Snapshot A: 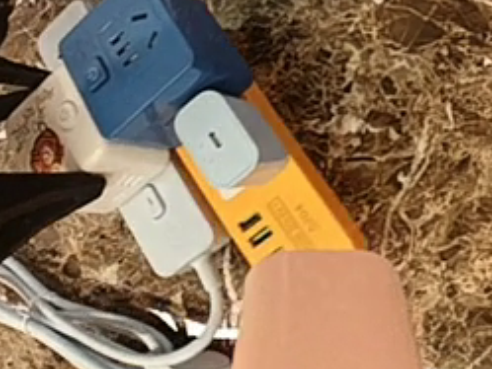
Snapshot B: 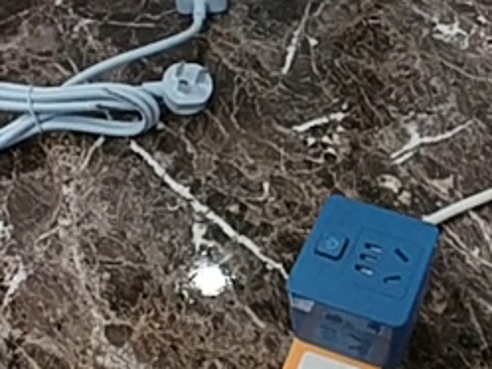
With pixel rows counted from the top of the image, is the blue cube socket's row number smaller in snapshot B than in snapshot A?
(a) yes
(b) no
(b)

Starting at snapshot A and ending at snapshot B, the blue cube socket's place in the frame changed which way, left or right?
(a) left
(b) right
(b)

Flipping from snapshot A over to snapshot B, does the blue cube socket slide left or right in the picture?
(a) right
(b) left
(a)

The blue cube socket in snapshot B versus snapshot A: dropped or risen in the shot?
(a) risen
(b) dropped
(b)

